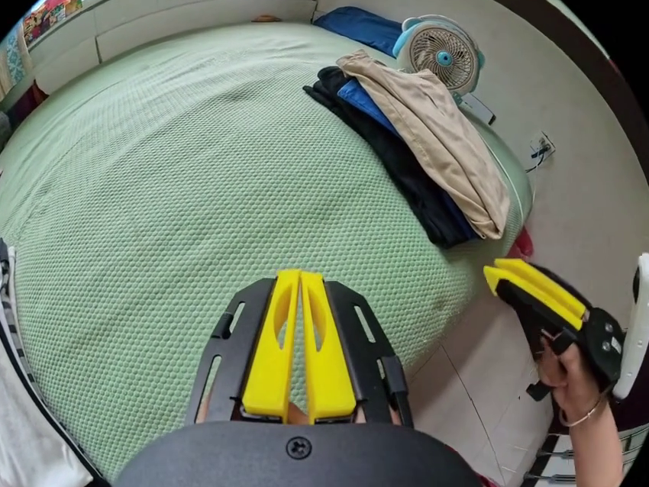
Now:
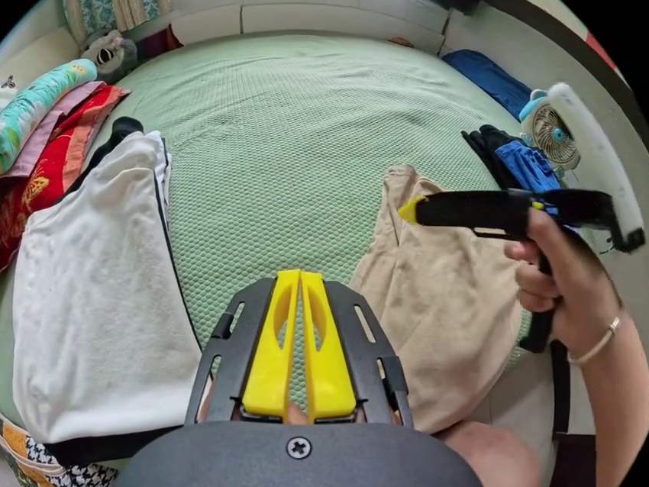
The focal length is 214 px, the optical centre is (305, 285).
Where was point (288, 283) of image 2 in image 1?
moved
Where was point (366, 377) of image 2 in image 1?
moved
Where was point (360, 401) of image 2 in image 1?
on the gripper
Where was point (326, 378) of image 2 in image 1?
moved
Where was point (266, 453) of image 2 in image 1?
on the gripper
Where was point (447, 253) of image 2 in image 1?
hidden
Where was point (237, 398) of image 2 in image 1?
on the gripper
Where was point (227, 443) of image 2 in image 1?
on the gripper
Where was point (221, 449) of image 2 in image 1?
on the gripper
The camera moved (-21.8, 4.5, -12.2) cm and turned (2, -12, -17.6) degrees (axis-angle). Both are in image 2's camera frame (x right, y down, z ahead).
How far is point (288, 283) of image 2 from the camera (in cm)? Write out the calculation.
Match in image 1: it moved, so can't triangulate
Depth ≈ 11.4 cm
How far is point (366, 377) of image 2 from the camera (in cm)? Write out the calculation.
Match in image 1: it moved, so can't triangulate
Depth ≈ 7.0 cm
